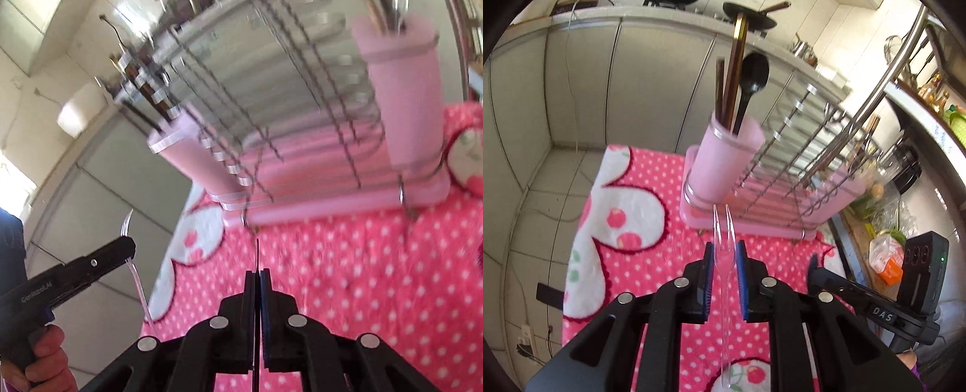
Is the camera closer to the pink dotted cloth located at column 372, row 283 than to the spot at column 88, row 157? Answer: Yes.
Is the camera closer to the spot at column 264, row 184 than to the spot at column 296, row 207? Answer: No.
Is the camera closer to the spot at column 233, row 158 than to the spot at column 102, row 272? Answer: No.
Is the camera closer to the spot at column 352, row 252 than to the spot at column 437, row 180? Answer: No.
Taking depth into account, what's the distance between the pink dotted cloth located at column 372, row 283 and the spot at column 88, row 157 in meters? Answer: Approx. 1.013 m.
